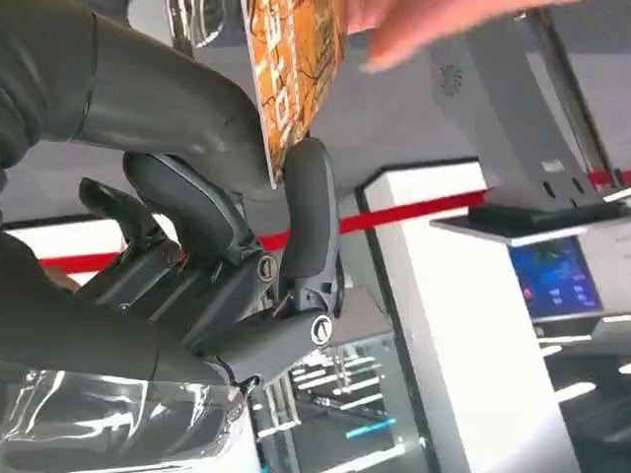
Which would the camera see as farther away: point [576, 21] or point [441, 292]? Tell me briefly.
Point [441, 292], by depth.
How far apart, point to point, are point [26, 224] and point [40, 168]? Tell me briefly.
Close to 0.80 m.
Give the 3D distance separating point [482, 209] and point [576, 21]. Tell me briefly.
~1.48 m
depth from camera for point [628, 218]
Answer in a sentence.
The camera is 1.09 m from point [628, 218].
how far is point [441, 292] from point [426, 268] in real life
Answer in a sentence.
I'd say 0.22 m.
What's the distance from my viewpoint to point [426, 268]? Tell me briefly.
Close to 3.42 m.
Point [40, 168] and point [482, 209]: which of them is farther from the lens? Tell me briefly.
point [40, 168]
